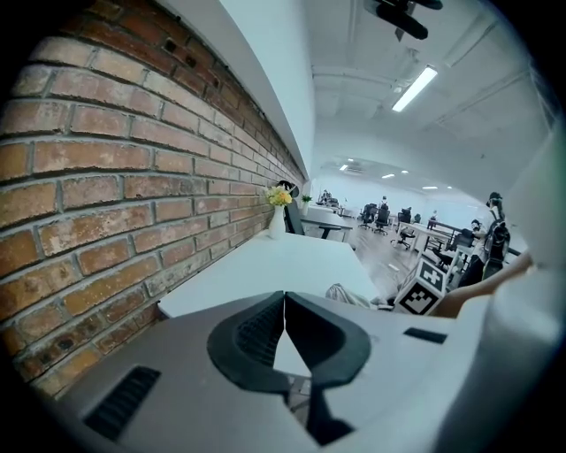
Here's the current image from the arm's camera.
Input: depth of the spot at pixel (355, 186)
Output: ~483 cm.
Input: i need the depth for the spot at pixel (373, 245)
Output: ~326 cm.
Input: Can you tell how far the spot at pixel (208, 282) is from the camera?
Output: ~36 cm.
